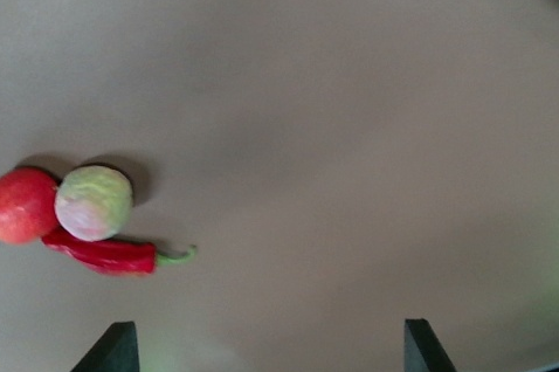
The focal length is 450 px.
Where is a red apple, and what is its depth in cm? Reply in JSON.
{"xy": [15, 207], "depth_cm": 44.5}
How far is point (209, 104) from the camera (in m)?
0.443
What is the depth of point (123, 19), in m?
0.393
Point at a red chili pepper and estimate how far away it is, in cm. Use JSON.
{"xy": [107, 255], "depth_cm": 54.0}
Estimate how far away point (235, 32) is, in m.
0.400
